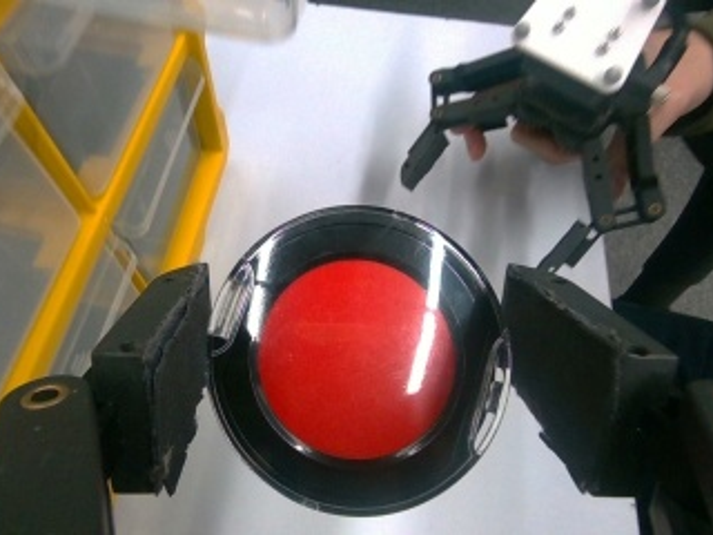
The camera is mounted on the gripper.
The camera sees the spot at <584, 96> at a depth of 24.5 cm.
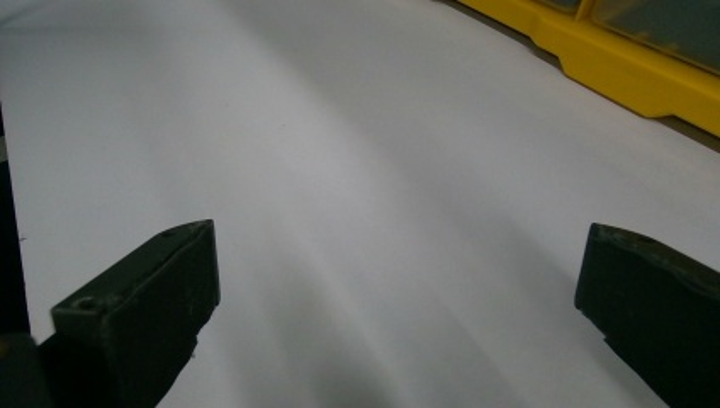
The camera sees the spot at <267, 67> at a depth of 23.4 cm.
